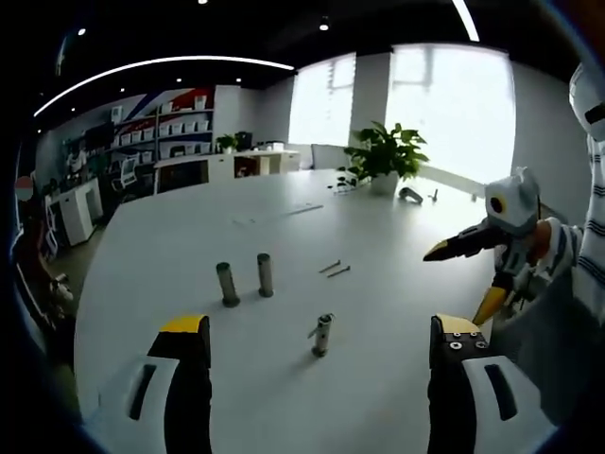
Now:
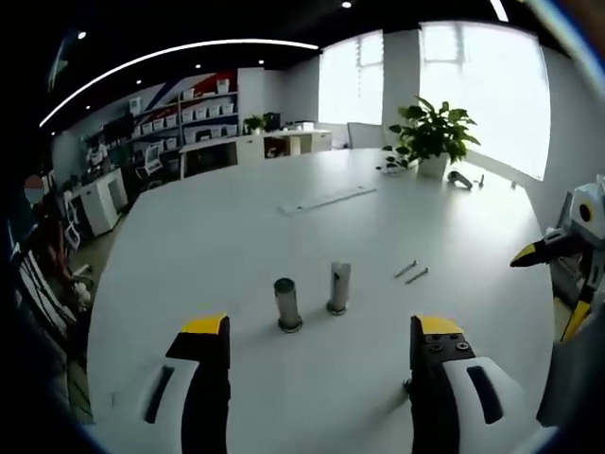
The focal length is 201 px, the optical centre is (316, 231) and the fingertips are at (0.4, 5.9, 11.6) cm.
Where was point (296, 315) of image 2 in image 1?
[234, 293]
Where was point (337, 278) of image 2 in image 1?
[262, 266]
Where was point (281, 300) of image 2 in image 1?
[222, 281]
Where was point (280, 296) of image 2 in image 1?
[221, 277]
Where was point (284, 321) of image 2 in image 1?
[226, 299]
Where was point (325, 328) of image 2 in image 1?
[256, 306]
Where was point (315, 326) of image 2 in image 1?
[249, 304]
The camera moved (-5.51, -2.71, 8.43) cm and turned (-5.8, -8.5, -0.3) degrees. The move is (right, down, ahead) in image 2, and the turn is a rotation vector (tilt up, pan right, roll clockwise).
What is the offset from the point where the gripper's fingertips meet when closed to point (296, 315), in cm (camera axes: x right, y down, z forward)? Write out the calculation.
Same point in image 1: (234, 293)
Lens distortion: small
With the camera's turn undone = (234, 293) rotated by (5.8, 8.5, 0.3) degrees = (268, 269)
Disparity in y = 269 − 315 = -46 px
Pixels from centre = 269 − 231 = 38 px
Depth = (focal length × move down − pixels from centre × move ahead) ÷ disparity = (201 × (-2.71) − 38 × 8.43) ÷ (-46) = (-544.71 − 320.34) ÷ (-46) = -865.05 ÷ (-46) = 18.8 cm
Right of the camera ≈ -2.1 cm
Down from the camera ≈ 8.4 cm
Offset = (right, down, depth) − fingertips = (-2.1, 8.4, 18.8) − (0.4, 5.9, 11.6) = (-2.5, 2.5, 7.2) cm
Would closing now pinch that exact spot? no
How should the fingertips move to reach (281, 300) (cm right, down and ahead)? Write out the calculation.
Same point in image 1: (222, 281)
Lens distortion: small
With the camera's turn undone = (222, 281) rotated by (5.8, 8.5, 0.3) degrees = (257, 257)
Disparity in y = 257 − 300 = -43 px
Pixels from centre = 257 − 231 = 26 px
Depth = (focal length × move down − pixels from centre × move ahead) ÷ disparity = (201 × (-2.71) − 26 × 8.43) ÷ (-43) = (-544.71 − 219.18) ÷ (-43) = -763.89 ÷ (-43) = 17.8 cm
Right of the camera ≈ -3.3 cm
Down from the camera ≈ 6.4 cm
Offset = (right, down, depth) − fingertips = (-3.3, 6.4, 17.8) − (0.4, 5.9, 11.6) = (-3.7, 0.5, 6.2) cm
Would closing now pinch that exact spot? no
